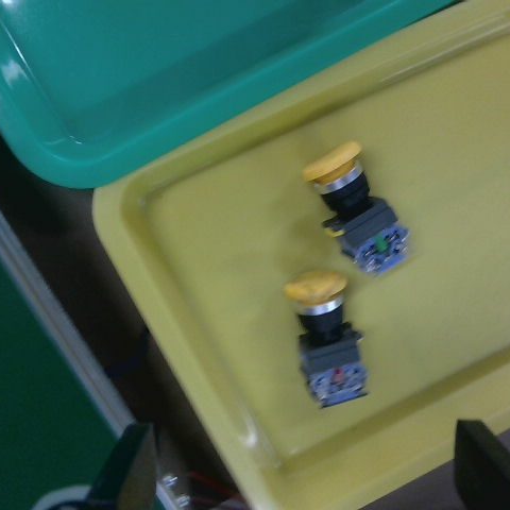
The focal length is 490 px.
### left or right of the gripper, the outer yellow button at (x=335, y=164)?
right

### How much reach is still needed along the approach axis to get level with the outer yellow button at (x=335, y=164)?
128 millimetres

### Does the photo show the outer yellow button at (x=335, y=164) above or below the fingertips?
above

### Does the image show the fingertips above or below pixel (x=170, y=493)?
above

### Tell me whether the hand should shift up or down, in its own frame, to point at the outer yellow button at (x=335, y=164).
up

